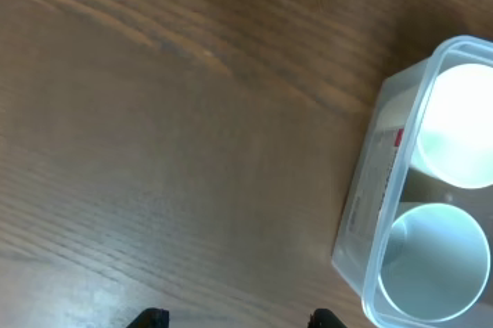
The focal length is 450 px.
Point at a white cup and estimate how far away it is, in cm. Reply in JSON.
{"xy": [438, 258], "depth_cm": 32.5}
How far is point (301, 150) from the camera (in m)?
0.36
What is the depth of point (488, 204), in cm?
38.0
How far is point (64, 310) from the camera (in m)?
0.35
